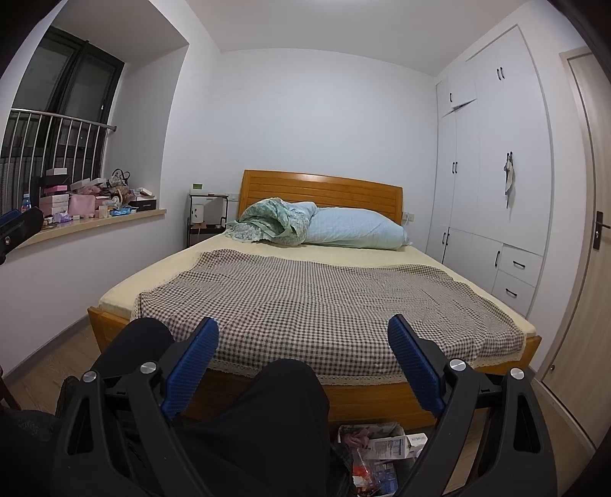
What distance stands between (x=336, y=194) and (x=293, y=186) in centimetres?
44.0

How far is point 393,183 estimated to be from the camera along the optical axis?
239.3 centimetres

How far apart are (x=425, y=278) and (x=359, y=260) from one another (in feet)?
1.415

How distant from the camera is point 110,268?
118.3 cm

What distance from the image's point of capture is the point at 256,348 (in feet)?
1.697

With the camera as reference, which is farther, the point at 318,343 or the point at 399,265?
the point at 399,265

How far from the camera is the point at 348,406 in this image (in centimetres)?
54.1

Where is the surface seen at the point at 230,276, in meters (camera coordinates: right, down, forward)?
(-0.285, 0.087, 0.879)

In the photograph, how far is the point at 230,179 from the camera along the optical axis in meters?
2.332

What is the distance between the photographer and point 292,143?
228.8cm

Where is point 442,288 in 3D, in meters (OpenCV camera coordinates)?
(0.676, 0.166, 1.004)

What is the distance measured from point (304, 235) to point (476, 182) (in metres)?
1.572

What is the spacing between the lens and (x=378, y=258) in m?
1.505

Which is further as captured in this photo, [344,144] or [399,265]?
[344,144]

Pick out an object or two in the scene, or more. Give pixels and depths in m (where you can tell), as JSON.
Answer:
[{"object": "wooden bed", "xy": [385, 397], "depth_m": 0.533}, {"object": "dark-trousered knee", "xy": [282, 405]}, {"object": "checked blanket", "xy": [317, 302], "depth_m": 0.748}]

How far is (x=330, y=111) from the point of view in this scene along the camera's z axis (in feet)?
7.279

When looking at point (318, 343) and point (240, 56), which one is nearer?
point (318, 343)

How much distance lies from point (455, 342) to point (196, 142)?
264.1cm
